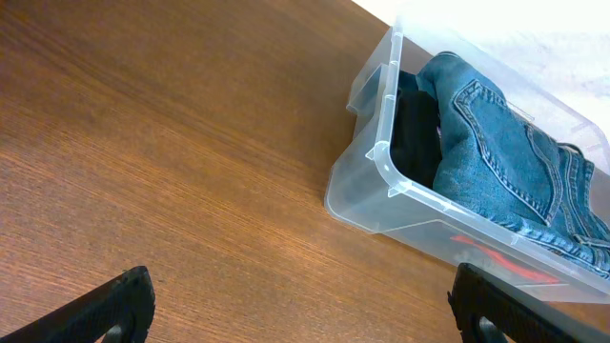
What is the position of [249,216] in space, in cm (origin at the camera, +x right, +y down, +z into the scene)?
(-5.9, 4.7, 32.4)

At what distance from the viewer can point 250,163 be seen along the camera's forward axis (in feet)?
1.15

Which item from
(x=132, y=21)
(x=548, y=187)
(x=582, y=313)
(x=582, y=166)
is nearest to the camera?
(x=548, y=187)

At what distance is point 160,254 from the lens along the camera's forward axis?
275 mm

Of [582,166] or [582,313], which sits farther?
[582,313]

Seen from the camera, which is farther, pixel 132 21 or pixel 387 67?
pixel 132 21

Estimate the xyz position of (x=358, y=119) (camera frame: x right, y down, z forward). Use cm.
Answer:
(7.3, -7.2, 42.8)

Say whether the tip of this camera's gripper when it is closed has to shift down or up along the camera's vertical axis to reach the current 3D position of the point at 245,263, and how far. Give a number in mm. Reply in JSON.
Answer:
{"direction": "down", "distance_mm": 56}

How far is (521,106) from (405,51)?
19.8cm

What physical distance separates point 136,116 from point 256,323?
0.24 meters

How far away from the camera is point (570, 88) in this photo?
60.6 centimetres

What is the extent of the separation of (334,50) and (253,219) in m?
0.32

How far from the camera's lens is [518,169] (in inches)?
12.87

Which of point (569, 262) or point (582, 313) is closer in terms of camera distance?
point (569, 262)

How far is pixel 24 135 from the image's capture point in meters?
0.27

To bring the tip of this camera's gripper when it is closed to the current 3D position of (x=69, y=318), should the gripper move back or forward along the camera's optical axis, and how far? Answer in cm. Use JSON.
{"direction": "back", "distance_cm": 3.2}

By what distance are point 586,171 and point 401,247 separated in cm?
27.2

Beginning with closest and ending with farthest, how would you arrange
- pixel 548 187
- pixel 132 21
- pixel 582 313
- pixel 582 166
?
pixel 548 187 < pixel 132 21 < pixel 582 166 < pixel 582 313

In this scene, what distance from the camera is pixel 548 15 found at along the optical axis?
52.1 cm

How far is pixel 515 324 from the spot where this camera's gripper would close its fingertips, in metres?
0.06

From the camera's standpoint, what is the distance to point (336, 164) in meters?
0.37

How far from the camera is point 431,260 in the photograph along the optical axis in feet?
1.32

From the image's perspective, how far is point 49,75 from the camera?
299 mm

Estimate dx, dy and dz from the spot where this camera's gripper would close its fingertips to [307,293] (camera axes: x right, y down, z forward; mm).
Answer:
(3, 91, 220)

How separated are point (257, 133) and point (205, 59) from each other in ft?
0.39

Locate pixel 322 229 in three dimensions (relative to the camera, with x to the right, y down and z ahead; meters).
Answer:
(0.019, 0.065, 0.354)

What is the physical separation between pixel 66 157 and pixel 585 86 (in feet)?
2.74
